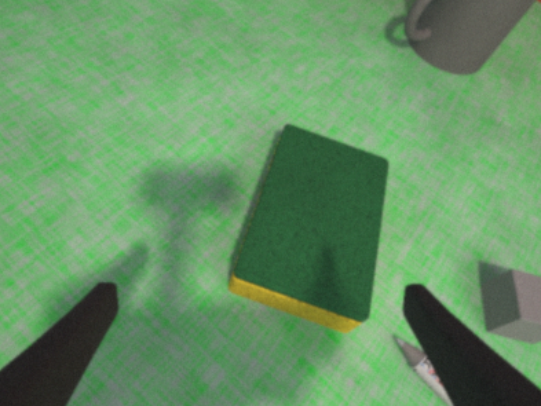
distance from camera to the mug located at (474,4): 34 centimetres.
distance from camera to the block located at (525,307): 24 centimetres.
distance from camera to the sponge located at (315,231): 23 centimetres.
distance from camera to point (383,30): 40 centimetres.
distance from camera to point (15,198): 24 centimetres.
